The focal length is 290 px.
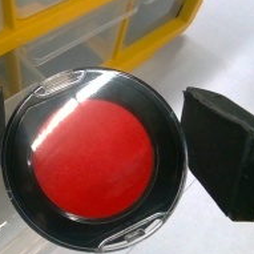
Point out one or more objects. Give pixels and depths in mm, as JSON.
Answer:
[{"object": "red disc", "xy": [94, 160], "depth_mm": 88}]

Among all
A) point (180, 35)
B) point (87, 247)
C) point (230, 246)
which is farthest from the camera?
point (180, 35)

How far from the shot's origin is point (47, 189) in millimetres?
83

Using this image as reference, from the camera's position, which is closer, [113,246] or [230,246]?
[113,246]

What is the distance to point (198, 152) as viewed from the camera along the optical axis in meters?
0.105

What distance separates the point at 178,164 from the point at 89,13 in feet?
0.541

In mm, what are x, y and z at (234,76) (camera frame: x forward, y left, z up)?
(383, -129, 62)

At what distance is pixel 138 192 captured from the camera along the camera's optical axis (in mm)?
89

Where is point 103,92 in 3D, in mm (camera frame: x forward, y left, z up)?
(93, 8, 11)

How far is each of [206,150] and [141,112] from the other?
2.5 centimetres

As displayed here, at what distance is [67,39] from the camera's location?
21.1 cm

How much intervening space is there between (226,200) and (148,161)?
2.5 cm

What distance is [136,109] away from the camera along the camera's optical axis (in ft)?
0.308

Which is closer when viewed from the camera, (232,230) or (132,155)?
(132,155)

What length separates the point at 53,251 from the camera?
0.711 ft

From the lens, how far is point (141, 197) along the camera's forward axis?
8.9cm

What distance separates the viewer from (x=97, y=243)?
0.082 metres
